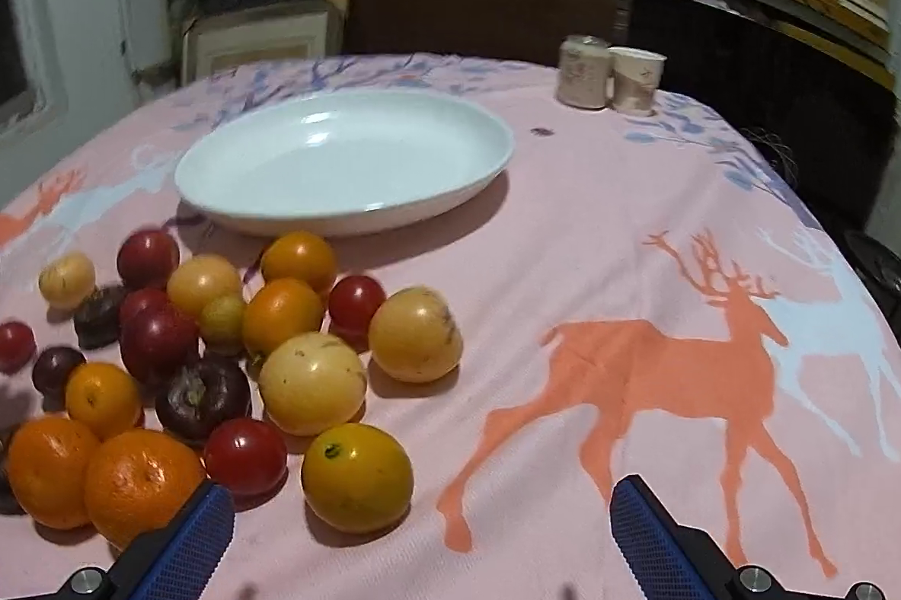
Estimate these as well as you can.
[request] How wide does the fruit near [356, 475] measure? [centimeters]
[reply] 3.6 cm wide.
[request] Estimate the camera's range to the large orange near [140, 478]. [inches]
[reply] Looks like 5.0 in.
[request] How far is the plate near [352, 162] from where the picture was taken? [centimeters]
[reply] 35.4 cm.
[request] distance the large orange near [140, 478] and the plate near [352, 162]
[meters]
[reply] Around 0.298 m, point to point.
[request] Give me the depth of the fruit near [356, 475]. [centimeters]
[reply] Approximately 13.8 cm.
